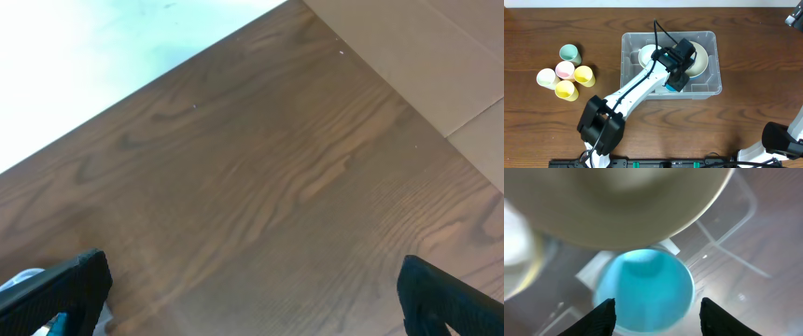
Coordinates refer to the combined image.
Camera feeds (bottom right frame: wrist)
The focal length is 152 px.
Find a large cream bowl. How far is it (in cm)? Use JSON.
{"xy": [621, 200], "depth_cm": 16.1}
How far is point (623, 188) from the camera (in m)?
0.166
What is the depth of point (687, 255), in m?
0.209
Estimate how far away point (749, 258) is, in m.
0.217
